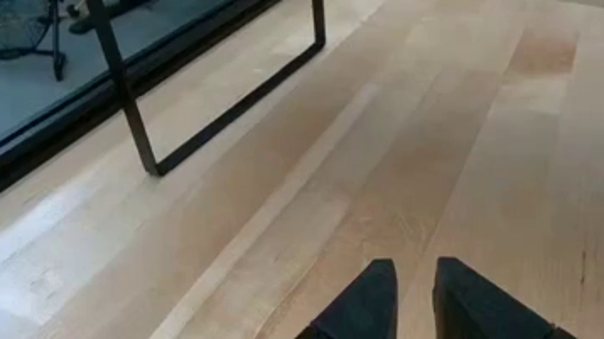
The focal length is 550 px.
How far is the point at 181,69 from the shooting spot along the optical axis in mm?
453

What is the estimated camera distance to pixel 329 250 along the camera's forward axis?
272 millimetres

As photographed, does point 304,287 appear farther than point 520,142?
No

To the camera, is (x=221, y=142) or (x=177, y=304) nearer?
(x=177, y=304)

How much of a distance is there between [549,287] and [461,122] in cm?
14.8

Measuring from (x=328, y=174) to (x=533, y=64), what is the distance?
0.212 m

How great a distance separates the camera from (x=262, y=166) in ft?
1.105

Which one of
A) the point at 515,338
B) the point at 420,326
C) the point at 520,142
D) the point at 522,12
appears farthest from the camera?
the point at 522,12

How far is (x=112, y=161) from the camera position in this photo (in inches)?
13.89

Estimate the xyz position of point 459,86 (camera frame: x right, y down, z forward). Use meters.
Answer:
(0.118, -0.062, 0.399)

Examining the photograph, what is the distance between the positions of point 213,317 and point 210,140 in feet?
0.488

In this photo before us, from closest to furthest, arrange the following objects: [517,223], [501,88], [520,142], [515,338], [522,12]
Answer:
[515,338] → [517,223] → [520,142] → [501,88] → [522,12]

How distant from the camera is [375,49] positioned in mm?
460

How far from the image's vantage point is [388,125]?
14.26 inches

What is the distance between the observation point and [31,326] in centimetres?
25.0

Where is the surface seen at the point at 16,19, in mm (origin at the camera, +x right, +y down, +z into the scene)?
(-1322, -698, 2731)

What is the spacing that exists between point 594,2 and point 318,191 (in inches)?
7.28

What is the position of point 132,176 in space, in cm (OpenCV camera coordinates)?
(-10.0, 0.4, 33.9)

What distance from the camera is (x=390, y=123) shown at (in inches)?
14.33

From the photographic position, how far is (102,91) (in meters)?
0.398

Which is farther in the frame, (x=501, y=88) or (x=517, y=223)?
(x=501, y=88)

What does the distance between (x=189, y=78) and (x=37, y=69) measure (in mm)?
2083

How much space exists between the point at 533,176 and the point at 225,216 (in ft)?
0.583
